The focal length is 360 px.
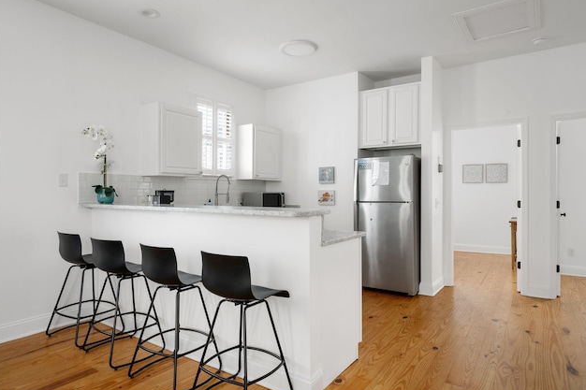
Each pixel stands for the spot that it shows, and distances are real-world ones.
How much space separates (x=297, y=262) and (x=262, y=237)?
0.29 m

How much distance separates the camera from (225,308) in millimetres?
2485

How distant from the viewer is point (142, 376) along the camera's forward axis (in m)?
2.40

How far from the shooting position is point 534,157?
421cm

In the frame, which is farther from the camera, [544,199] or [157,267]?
[544,199]

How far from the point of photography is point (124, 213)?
10.6ft

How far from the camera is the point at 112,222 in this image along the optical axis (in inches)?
131

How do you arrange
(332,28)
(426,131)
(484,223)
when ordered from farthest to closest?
(484,223)
(426,131)
(332,28)

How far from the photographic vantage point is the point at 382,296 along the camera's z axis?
14.2 ft

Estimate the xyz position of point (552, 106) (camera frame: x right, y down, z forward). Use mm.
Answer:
(2974, -1018, 4093)

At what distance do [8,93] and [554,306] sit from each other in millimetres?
5627

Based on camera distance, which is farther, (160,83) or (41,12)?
(160,83)

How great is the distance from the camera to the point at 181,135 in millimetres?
4044

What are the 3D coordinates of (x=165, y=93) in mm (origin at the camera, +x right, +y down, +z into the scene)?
(-1509, -1205, 4234)

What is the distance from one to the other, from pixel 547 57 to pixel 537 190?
60.3 inches

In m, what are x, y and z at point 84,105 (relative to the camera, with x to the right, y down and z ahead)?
(-2.01, -0.87, 3.47)

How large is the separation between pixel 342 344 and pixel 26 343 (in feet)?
8.36

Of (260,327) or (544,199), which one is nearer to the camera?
(260,327)

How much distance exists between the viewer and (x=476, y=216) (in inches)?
281

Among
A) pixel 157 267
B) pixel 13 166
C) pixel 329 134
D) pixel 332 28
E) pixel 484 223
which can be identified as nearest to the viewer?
pixel 157 267

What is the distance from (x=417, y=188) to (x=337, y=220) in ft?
3.94

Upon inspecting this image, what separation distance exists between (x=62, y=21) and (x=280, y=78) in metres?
2.69

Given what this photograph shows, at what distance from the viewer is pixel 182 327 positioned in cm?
275
